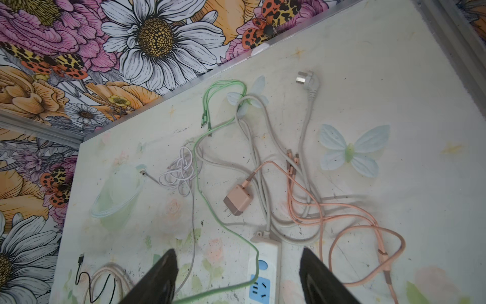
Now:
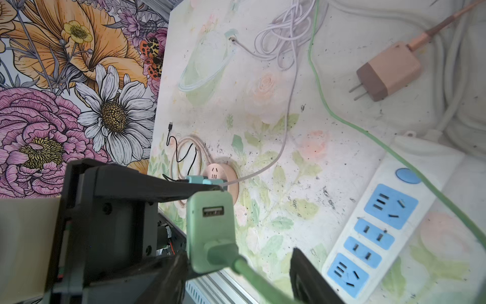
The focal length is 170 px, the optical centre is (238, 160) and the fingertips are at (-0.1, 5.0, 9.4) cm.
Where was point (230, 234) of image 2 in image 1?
out of view
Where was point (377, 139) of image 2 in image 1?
[246, 240]
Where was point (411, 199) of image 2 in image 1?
[267, 280]
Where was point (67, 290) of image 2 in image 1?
out of view
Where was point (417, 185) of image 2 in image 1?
[267, 269]
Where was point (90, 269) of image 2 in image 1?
out of view
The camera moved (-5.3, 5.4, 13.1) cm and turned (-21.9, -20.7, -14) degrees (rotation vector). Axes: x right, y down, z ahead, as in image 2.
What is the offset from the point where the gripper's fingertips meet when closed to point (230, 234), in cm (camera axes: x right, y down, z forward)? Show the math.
Match in image 1: out of view, so can't triangulate
Depth by eye ≈ 9.9 cm
Right of the camera ≈ -0.5 cm
Down from the camera ≈ 4.0 cm
From the fingertips = (right, down, depth) - fingertips = (-0.5, 4.0, 9.9) - (-0.1, 5.0, 9.4) = (-0.4, -1.0, 0.5) cm
Would closing now pinch that exact spot? maybe
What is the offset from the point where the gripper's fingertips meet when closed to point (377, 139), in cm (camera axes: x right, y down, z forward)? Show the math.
Match in image 1: (246, 240)
Lens distortion: small
With the camera's turn undone = (246, 240) rotated by (21.9, 20.7, 14) degrees = (296, 179)
Shift in x = 296 - 377 = -81 px
Pixels from centre = 296 - 238 = 58 px
Depth = (focal length · move right - pixels from centre · move ahead) / shift = (170 · (-5.3) - 58 · 13.1) / (-81) = (-901 - 759.8) / (-81) = -1660.8 / (-81) = 20.5 cm
Right of the camera = (x - centre x) · depth / focal length = (377 - 238) · 20.5 / 170 = 16.8 cm
Down from the camera = (y - centre y) · depth / focal length = (139 - 160) · 20.5 / 170 = -2.5 cm
From the fingertips = (right, down, depth) - fingertips = (16.8, -2.5, 20.5) - (-0.1, 5.0, 9.4) = (16.9, -7.5, 11.1) cm
Would closing now pinch that exact spot? no
